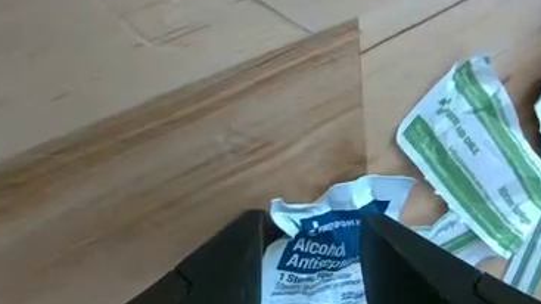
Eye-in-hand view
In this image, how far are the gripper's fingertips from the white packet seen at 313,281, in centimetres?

1.7 centimetres

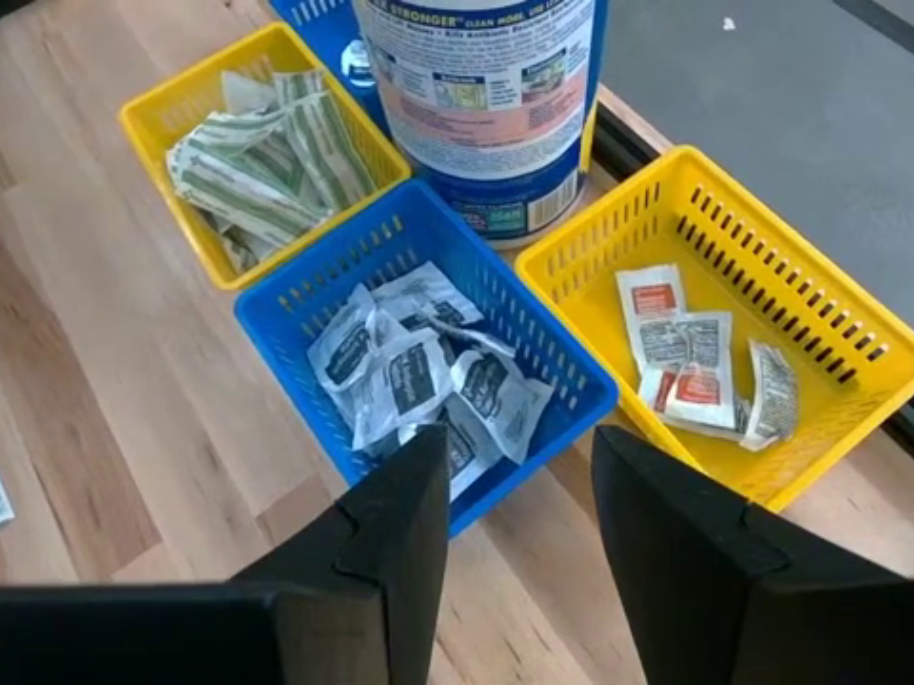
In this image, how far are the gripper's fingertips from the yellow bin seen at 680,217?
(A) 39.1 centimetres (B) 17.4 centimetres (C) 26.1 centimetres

(C)

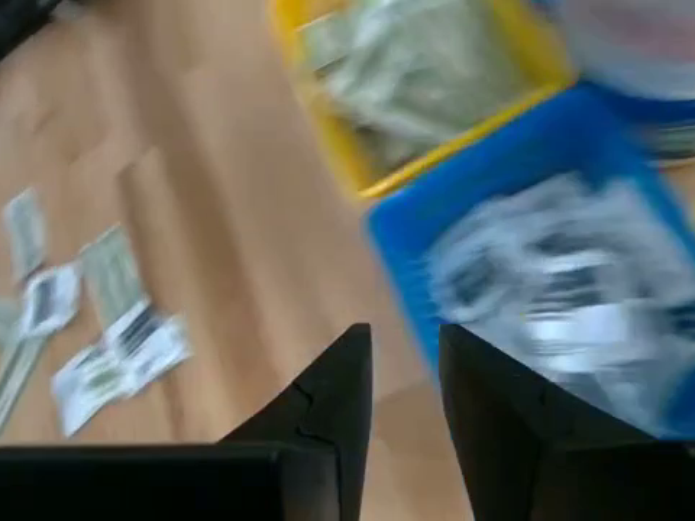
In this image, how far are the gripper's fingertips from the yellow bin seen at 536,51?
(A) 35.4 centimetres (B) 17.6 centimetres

(B)

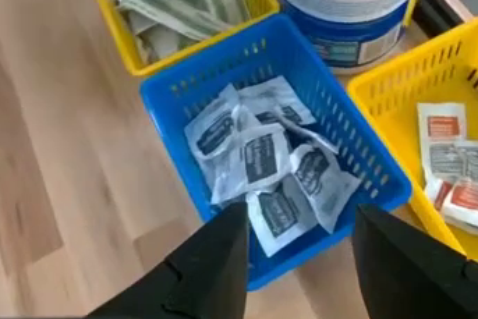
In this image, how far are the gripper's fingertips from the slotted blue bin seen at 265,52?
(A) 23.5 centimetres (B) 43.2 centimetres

(A)

